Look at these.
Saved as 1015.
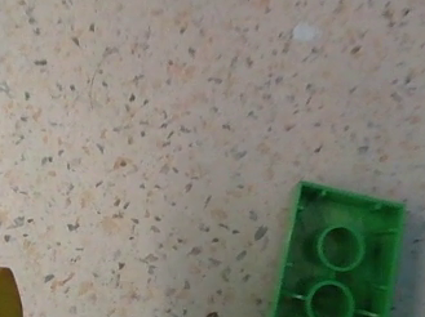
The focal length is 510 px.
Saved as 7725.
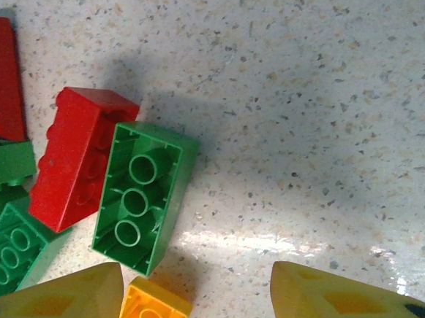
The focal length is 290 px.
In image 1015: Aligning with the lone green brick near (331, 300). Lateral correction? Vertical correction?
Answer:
right by 2.5 cm, then down by 4.4 cm
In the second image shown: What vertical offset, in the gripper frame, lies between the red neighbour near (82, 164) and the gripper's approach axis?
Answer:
up by 2.2 cm
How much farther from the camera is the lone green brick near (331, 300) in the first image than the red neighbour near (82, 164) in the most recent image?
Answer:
2.8 cm
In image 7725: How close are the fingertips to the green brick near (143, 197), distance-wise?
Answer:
4.3 cm
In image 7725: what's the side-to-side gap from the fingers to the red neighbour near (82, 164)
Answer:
left by 4.7 cm
